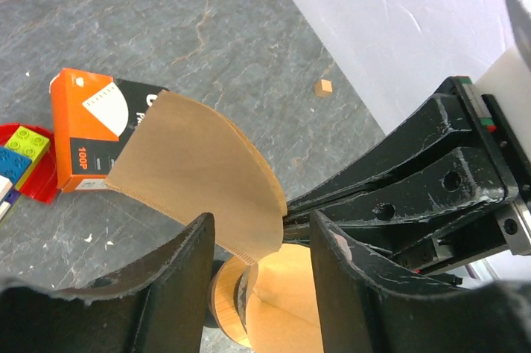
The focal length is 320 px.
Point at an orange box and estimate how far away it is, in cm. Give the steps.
Location: (100, 103)
Edges: (87, 189), (110, 76)
Size in pixels = √((110 - 87)² + (189 - 76)²) = 115 px
Real size ≈ 14.2 cm
Distance from the camera = focal length × real size / size in pixels = 320 × 14.2 / 115 = 39.5 cm
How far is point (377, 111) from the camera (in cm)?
73.6
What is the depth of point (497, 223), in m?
0.14
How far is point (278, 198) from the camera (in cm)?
17.9
